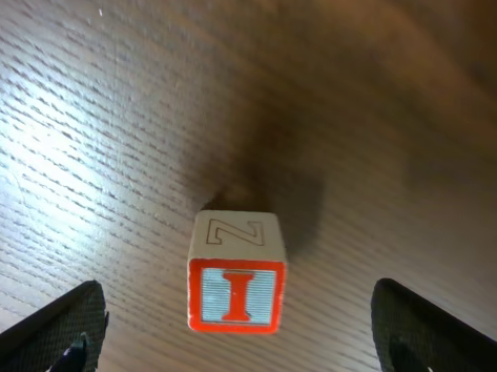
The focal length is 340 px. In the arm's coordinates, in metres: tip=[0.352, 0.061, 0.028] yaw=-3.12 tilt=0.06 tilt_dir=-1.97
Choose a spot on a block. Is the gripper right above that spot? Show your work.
Block: pixel (237, 247)
Going straight down, the gripper lands at: (231, 282)
Error right in the image ≈ 0.002 m
Error up in the image ≈ 0.009 m
Image right, in the arm's axes = (cos(yaw), sin(yaw)) = (cos(-3.12), sin(-3.12)) = (-1.000, -0.022)
Image up, in the arm's axes = (-sin(yaw), cos(yaw)) = (0.022, -1.000)
Move = error right * image right + error up * image up = 0.002 * (-1.000, -0.022) + 0.009 * (0.022, -1.000) = (-0.002, -0.009) m
Target = tip + move = (0.352, 0.061) + (-0.002, -0.009) = (0.350, 0.052) m
Distance to move = sqrt((-0.002)^2 + (-0.009)^2) = 0.009 m
Lined up (within 0.02 m)? 0.009 < 0.02, so yes
